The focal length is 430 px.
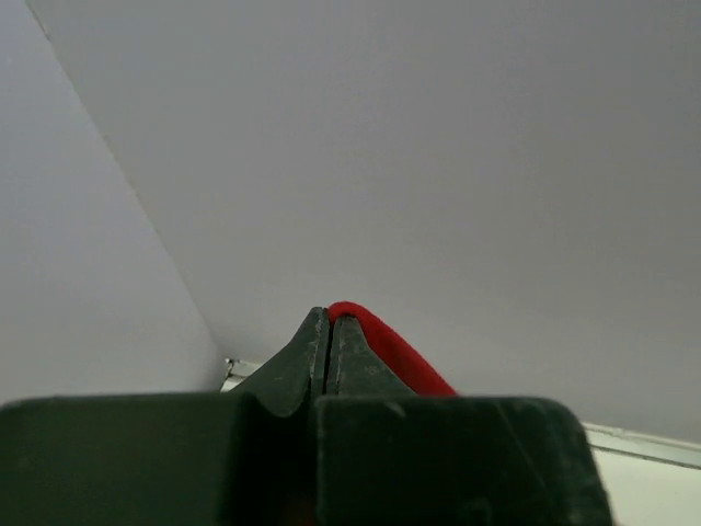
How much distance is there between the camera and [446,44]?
0.960 ft

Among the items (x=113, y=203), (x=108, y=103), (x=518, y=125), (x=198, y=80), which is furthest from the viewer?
(x=113, y=203)

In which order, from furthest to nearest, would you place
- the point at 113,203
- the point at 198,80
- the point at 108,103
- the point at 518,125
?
the point at 113,203
the point at 108,103
the point at 198,80
the point at 518,125

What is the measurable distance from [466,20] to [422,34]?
3.0cm

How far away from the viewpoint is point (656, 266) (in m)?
0.395

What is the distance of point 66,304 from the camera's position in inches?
16.57

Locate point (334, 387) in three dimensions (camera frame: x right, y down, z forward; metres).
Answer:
(-0.004, 0.022, 0.081)

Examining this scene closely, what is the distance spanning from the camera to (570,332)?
0.487 m

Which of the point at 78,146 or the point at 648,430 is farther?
the point at 648,430

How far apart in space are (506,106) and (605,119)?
7.0cm

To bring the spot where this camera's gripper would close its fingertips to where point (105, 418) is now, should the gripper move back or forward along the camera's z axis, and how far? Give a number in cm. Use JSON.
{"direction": "back", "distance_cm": 11.6}

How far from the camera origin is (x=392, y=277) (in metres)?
0.488

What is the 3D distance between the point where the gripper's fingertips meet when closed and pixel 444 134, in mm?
243

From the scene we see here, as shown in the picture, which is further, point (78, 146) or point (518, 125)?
point (78, 146)

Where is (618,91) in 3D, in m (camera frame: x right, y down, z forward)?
(0.181, -0.122, 0.290)

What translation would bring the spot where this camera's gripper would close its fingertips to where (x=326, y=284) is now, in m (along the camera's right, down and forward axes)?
(-0.027, 0.002, 0.373)

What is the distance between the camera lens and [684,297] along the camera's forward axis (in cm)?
41.4

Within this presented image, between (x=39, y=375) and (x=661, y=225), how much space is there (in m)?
0.578

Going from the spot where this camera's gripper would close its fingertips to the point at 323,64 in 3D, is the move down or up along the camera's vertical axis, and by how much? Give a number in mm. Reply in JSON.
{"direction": "up", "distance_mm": 171}

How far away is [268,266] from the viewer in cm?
52.5

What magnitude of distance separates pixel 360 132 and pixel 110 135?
0.260 m

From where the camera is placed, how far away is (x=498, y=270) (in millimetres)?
442

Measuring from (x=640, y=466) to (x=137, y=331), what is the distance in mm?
685

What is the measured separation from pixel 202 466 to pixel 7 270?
432mm

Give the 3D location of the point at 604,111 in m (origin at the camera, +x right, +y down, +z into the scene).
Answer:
(0.178, -0.112, 0.302)

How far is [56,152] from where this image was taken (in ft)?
1.273
